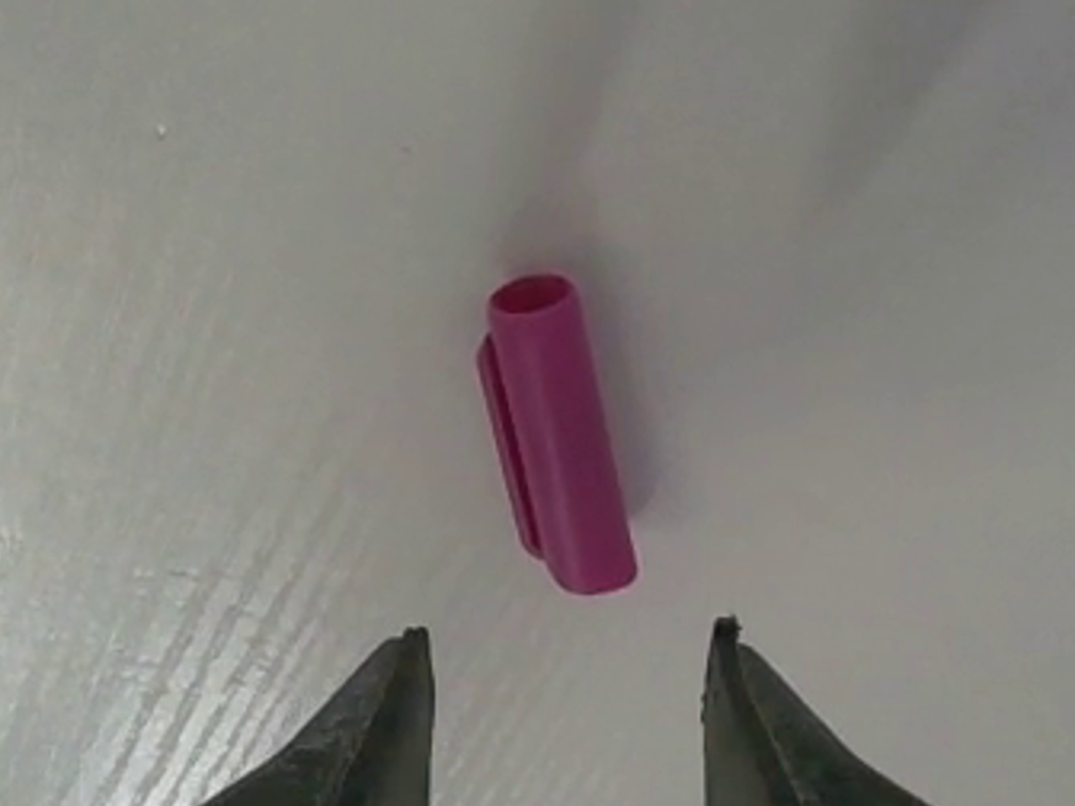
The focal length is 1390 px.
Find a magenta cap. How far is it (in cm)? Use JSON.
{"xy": [539, 379], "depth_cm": 16.1}
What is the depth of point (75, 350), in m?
0.166
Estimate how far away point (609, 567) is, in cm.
17.7
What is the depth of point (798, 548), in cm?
18.8
